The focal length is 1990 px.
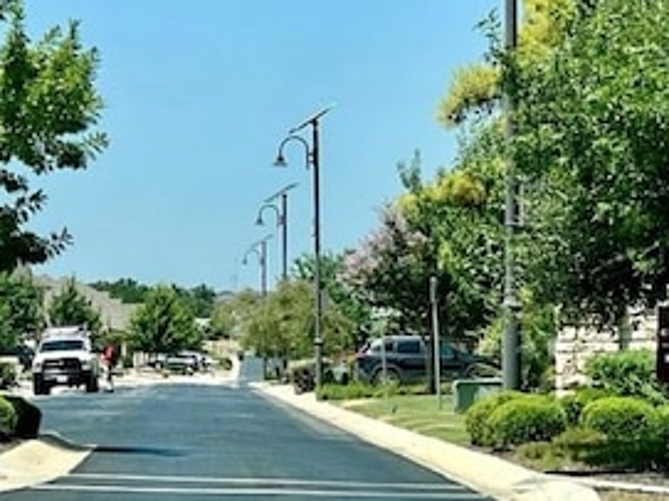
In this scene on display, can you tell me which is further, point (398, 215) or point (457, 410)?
point (398, 215)

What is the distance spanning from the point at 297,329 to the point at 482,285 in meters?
34.8

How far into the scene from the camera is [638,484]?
75.7 feet

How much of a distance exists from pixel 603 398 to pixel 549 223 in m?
4.88

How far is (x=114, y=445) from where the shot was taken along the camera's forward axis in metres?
29.9

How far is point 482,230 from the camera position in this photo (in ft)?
95.4

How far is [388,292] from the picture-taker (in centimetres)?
5626

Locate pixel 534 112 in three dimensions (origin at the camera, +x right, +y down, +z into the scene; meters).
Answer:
(2.33, -1.62, 23.42)

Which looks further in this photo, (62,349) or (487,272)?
(62,349)

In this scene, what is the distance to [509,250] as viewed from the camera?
26.3 m

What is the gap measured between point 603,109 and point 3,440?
10663mm

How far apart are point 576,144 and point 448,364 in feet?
128

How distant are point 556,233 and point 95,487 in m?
6.96

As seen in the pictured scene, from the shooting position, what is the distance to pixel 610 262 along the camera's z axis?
2524 cm

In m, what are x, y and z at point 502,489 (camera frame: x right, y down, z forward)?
(1.87, 2.67, 22.67)

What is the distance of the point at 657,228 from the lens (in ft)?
74.1

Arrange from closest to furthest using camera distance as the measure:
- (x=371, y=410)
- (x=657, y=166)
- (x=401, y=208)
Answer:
(x=657, y=166) < (x=371, y=410) < (x=401, y=208)

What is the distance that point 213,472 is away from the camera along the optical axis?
2415cm

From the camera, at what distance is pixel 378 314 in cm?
6184

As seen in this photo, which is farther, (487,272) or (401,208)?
(401,208)

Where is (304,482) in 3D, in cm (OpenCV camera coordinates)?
(-34, 263, 2284)

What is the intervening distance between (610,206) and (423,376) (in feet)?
134

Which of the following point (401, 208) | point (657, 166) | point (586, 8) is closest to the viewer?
point (657, 166)
